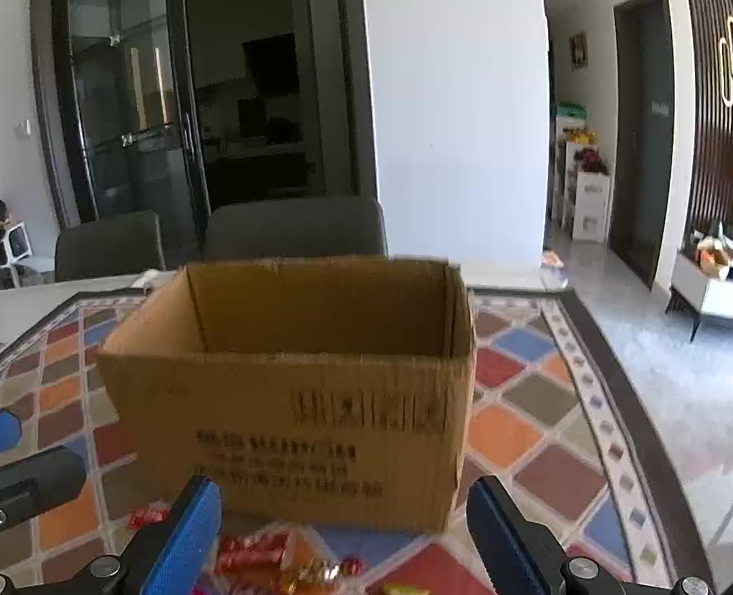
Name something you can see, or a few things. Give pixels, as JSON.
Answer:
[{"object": "small red wrapper", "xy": [148, 516]}]

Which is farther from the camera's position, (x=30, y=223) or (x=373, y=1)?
(x=30, y=223)

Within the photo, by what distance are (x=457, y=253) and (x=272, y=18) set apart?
285.4 centimetres

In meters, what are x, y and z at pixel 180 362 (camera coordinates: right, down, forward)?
(-0.101, 0.033, 0.214)

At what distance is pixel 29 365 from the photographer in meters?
0.52

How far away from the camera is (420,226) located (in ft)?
4.91

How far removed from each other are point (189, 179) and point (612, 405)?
170.9 centimetres

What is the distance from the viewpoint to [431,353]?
0.36 meters

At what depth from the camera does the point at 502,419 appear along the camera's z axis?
1.225ft

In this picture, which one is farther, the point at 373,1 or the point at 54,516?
the point at 373,1

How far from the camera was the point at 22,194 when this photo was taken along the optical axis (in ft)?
5.37

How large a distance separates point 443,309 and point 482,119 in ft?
3.92

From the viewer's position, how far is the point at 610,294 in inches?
93.01

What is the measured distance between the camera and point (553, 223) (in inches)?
148.39

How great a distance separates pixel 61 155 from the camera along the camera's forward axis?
5.287 feet

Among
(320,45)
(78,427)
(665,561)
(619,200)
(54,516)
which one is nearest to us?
(665,561)

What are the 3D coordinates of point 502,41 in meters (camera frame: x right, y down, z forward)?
(0.453, -0.867, 1.182)

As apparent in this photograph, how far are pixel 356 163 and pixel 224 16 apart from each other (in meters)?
2.75
